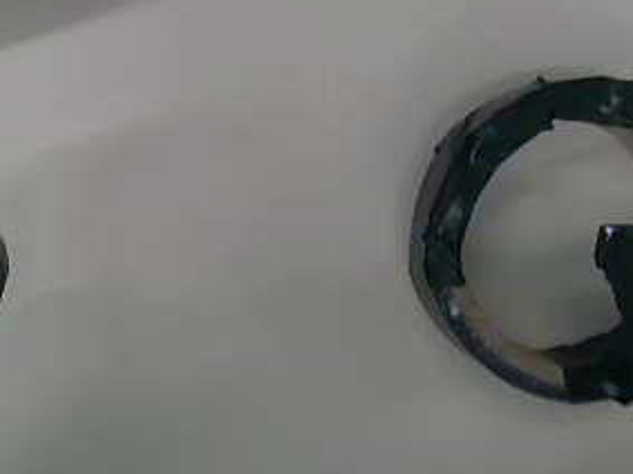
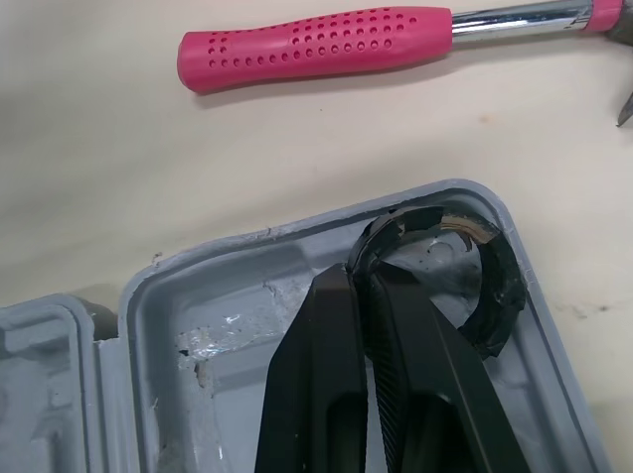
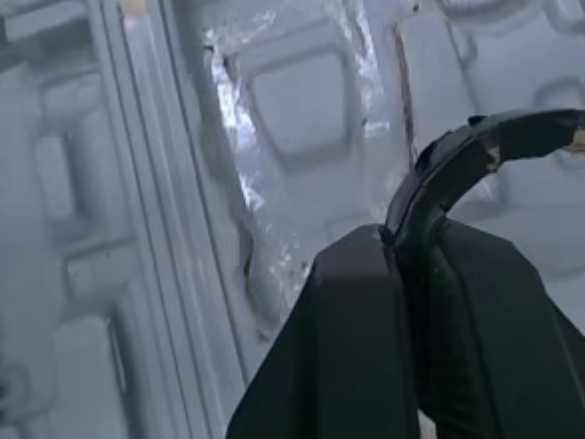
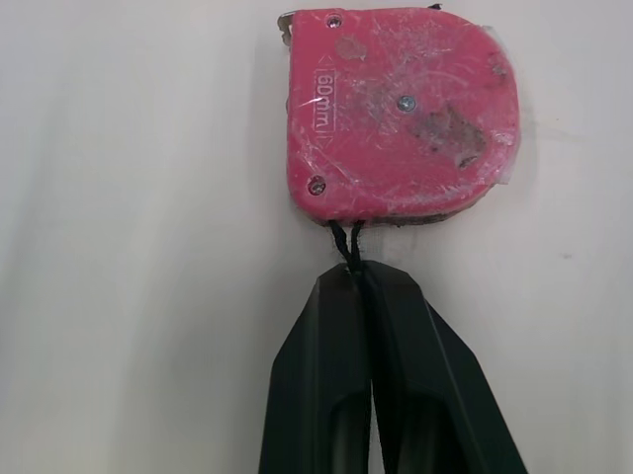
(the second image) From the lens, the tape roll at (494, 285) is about 9.6 centimetres away.
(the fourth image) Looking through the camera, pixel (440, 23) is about 10.7 centimetres away.
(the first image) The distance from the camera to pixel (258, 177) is 12.1 centimetres.
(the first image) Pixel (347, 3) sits 12.1 centimetres from the camera.
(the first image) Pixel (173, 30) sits 11.6 centimetres from the camera.
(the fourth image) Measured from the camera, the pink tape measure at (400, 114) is 10.1 centimetres away.
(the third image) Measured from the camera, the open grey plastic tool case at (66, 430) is 20.8 centimetres away.
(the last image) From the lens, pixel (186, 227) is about 11.5 centimetres away.
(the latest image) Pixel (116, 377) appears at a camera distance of 10.6 centimetres.
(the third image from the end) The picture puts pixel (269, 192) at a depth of 15.4 centimetres.
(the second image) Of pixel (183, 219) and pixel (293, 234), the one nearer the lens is pixel (293, 234).
